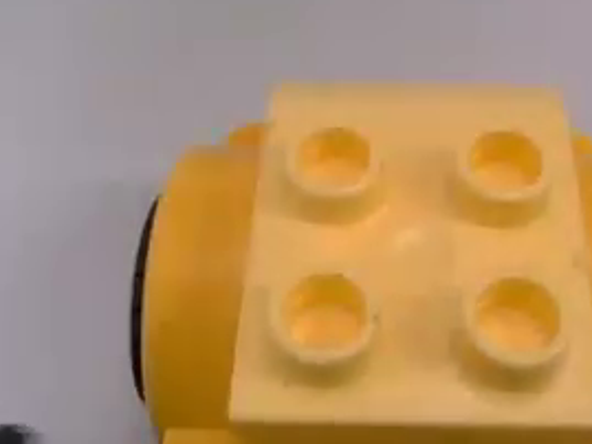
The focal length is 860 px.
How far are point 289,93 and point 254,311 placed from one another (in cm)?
2.7

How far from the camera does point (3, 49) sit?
15.3 cm

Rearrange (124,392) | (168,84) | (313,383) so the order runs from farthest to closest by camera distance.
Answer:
(168,84), (124,392), (313,383)

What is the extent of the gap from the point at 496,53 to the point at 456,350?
85 millimetres

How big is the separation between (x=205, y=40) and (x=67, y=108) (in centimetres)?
2.6

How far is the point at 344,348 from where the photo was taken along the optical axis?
7.2 cm

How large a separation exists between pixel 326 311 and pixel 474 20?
89mm

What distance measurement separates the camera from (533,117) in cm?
8.7

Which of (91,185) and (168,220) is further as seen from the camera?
(91,185)

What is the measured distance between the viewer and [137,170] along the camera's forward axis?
0.449ft

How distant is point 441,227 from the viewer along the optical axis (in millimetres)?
80

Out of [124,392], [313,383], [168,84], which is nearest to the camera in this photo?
[313,383]

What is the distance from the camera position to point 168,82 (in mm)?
146

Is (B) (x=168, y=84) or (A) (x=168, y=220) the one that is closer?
(A) (x=168, y=220)

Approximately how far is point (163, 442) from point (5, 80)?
0.270 feet

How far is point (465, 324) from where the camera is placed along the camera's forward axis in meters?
0.072

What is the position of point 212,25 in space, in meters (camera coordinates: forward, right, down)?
(0.153, -0.015, -0.035)

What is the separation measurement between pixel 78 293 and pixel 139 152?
0.083 ft

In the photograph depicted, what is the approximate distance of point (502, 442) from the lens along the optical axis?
0.239ft

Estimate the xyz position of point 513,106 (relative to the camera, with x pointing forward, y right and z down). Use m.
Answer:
(0.089, 0.023, -0.012)

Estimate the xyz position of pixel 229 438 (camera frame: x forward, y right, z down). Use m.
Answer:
(0.090, -0.006, 0.022)

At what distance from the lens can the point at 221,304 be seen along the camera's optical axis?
8.9cm

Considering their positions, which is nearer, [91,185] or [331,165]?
[331,165]
